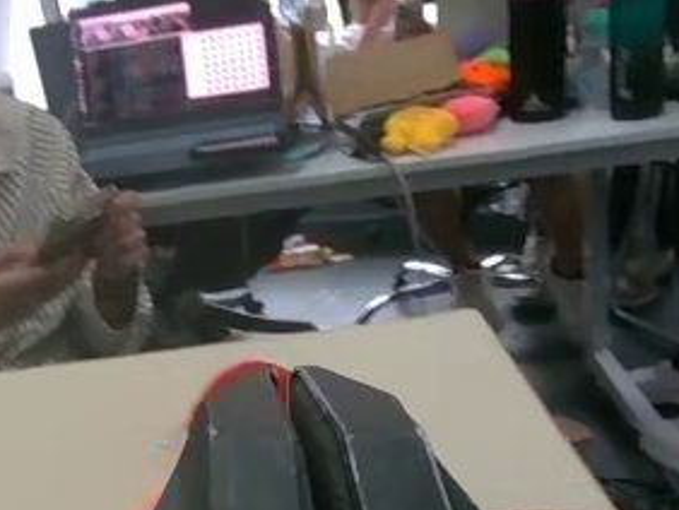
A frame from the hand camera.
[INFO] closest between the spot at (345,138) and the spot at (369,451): The spot at (369,451).
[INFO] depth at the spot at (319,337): 72cm.
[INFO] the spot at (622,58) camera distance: 128cm.
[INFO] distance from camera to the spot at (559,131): 130cm.
